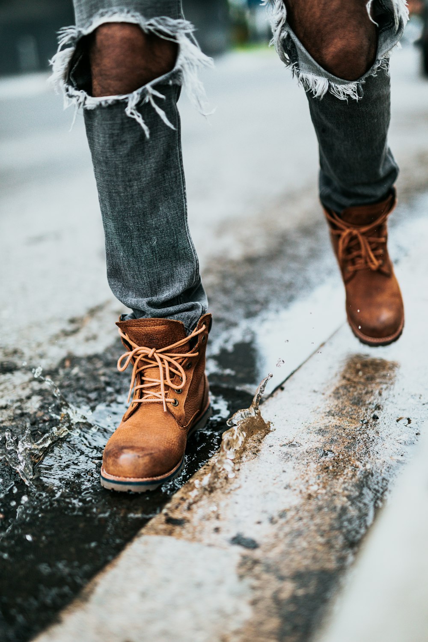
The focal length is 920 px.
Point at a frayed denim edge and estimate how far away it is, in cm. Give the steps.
Position in the image: (148, 90)
Endpoints: (51, 65), (212, 66)
Apparent size = sqrt((212 - 51)**2 + (66 - 65)**2) = 161 px
Actual size ~ 20.0 cm
Distance from the camera = focal length * actual size / apparent size = 920 * 20.0 / 161 = 114.3 cm
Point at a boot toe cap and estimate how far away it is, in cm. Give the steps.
Position in the image: (139, 461)
Endpoints: (102, 461), (179, 461)
Apparent size = 179 - 102 = 77 px
Actual size ~ 9.5 cm
Distance from the camera = focal length * actual size / apparent size = 920 * 9.5 / 77 = 113.5 cm
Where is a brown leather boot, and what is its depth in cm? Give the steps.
Position in the image: (157, 402)
Endpoints: (137, 491), (178, 322)
Apparent size = sqrt((178 - 137)**2 + (491 - 322)**2) = 174 px
Actual size ~ 23.1 cm
Distance from the camera = focal length * actual size / apparent size = 920 * 23.1 / 174 = 122.1 cm
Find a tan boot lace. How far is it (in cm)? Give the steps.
Position in the image: (163, 365)
Endpoints: (128, 395), (205, 328)
Apparent size = sqrt((205 - 128)**2 + (395 - 328)**2) = 102 px
Actual size ~ 13.6 cm
Distance from the camera = focal length * actual size / apparent size = 920 * 13.6 / 102 = 122.7 cm
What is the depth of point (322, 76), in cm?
123.3
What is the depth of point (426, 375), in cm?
133.6
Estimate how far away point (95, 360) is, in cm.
154.4
